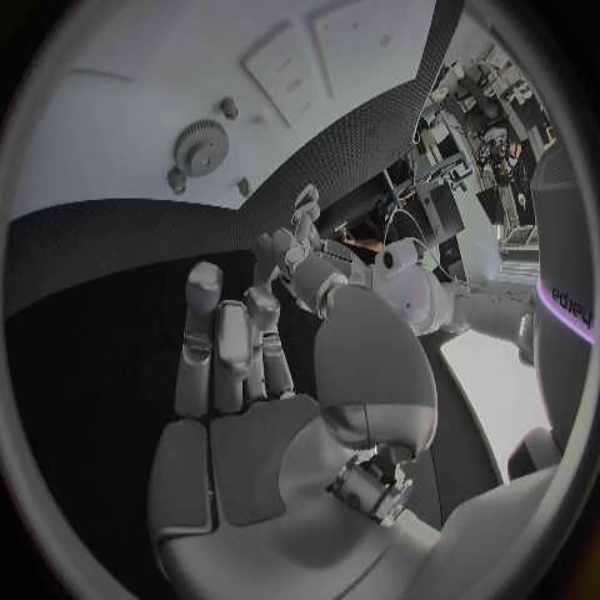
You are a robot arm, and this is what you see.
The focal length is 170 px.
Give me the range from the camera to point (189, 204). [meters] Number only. 0.216
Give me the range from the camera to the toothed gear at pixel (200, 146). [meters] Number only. 0.127
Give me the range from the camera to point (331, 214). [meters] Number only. 1.223
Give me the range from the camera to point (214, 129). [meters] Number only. 0.125
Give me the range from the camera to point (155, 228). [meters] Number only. 0.202
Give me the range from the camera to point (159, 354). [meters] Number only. 0.496
